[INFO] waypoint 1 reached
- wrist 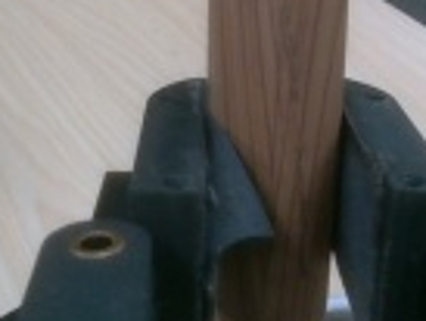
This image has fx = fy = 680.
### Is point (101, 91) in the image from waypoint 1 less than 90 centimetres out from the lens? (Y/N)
Y

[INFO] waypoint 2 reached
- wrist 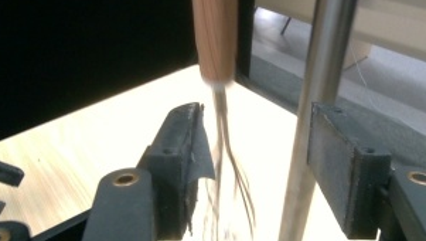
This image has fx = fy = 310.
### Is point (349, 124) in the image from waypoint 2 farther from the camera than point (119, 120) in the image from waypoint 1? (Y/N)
N

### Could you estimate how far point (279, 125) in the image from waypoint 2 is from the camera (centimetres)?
54.9

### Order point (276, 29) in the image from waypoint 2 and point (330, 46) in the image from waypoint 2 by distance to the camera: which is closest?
point (330, 46) in the image from waypoint 2

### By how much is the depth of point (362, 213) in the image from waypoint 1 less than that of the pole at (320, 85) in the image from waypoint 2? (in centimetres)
6.5

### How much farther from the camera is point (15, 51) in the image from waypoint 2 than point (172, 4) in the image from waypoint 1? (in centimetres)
20.7

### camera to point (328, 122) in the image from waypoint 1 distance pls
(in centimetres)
9.0

